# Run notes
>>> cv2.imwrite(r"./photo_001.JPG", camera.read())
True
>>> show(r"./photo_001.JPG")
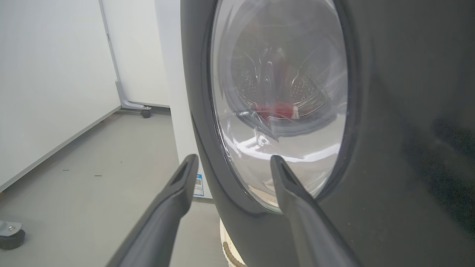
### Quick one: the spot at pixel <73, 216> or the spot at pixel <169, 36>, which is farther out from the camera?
the spot at pixel <73, 216>

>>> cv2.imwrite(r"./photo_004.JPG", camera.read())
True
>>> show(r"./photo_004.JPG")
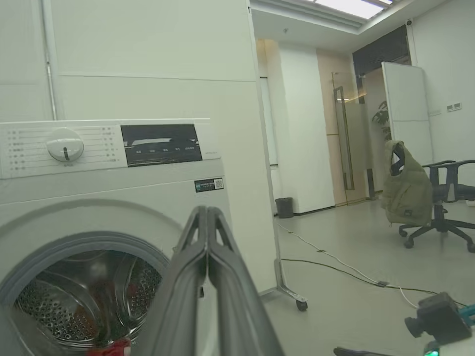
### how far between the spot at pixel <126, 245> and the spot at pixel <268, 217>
37.5 inches

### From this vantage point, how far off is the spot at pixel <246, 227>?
47.7 inches

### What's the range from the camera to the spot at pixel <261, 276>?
50.4 inches

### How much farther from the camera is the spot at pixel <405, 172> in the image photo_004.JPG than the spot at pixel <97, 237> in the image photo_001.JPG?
53.3 inches

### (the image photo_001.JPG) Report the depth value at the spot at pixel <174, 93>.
18.2 inches

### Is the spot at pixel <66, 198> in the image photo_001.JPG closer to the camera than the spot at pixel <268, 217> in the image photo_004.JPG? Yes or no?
yes

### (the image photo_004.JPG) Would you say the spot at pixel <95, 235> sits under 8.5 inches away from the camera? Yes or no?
no

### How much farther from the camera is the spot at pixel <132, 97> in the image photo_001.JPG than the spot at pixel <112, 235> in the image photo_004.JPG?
29.3 inches

